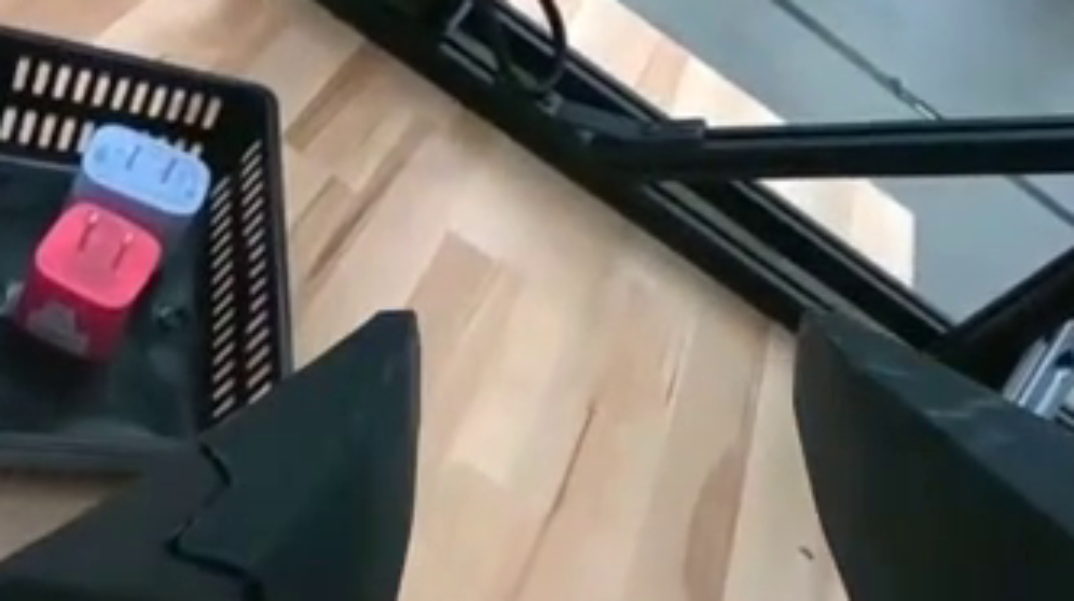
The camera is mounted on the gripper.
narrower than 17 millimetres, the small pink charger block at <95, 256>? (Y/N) N
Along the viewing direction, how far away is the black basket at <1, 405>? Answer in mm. 337
